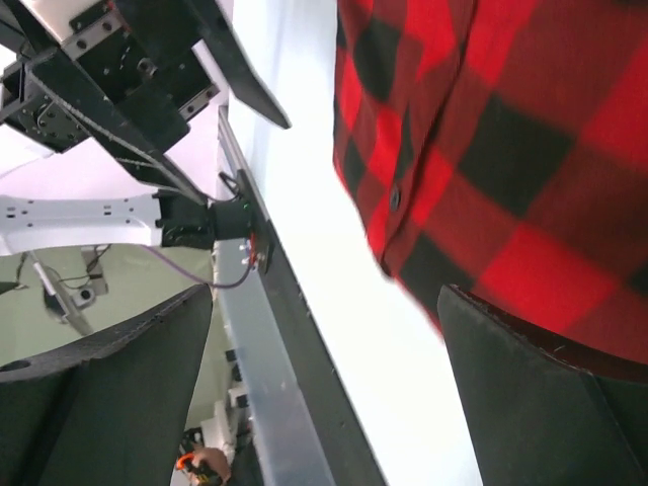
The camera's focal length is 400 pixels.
Could you figure out which of pixel (250, 200) and pixel (629, 280) is farther away? Return JSON.
Answer: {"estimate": "pixel (250, 200)"}
Need to know the nearer one: pixel (144, 363) or pixel (229, 378). Return JSON.
Answer: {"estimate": "pixel (144, 363)"}
Give me the direct distance from pixel (542, 450) to pixel (151, 159). [cm] Round it. Return JSON.
Answer: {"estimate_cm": 26}
Pixel (534, 430) — depth (cm)? Round it. Return JSON.
Answer: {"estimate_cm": 8}
closest to cam between pixel (542, 450) and pixel (151, 159)? Return JSON.
Answer: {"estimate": "pixel (542, 450)"}
Quick check: how far is pixel (534, 430) from pixel (229, 378) (cm)? Round it. Return JSON.
Answer: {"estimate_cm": 103}
